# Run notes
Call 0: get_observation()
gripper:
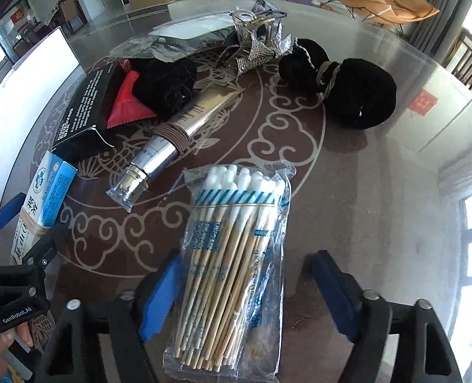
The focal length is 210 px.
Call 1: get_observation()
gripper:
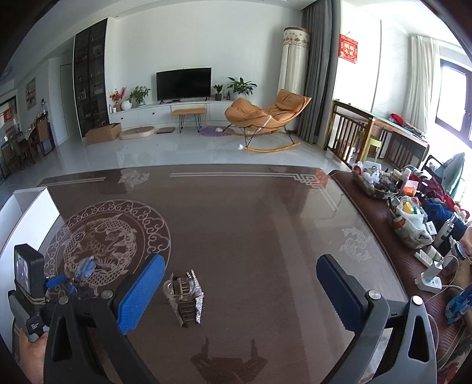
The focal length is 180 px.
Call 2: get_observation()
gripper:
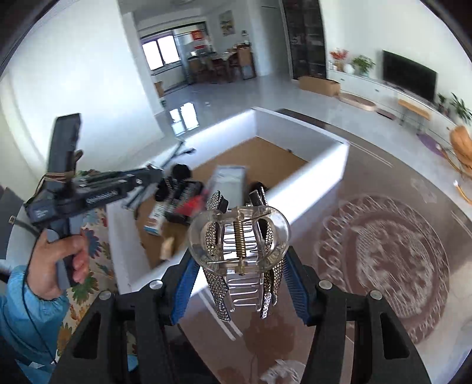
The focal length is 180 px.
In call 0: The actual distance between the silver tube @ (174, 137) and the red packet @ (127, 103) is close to 65 mm.
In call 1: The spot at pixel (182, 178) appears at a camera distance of 550 mm.
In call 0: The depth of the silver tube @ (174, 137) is 137 mm.
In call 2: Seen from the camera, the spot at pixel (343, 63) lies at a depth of 1885 mm.
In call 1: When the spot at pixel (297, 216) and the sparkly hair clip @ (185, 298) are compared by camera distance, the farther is the spot at pixel (297, 216).
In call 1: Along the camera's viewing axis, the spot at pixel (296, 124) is 2544 mm out.
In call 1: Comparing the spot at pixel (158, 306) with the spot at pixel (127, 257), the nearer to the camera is the spot at pixel (158, 306).
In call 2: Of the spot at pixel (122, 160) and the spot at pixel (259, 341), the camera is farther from the spot at pixel (122, 160).
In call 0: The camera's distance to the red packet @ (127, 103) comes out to 149 mm.
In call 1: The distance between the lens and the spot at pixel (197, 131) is 2453 mm.
